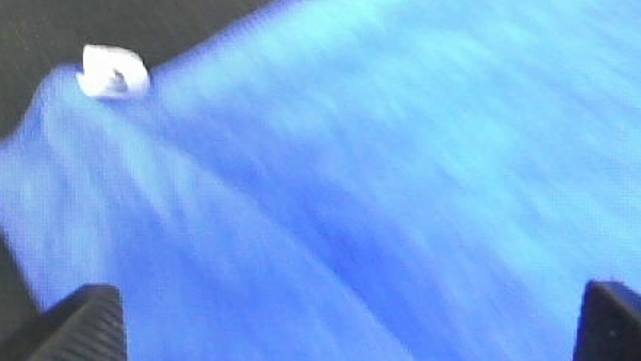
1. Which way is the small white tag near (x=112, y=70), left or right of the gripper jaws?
From what I can see, left.
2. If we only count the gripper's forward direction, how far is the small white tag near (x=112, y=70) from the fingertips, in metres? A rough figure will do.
That'd be 0.14 m.
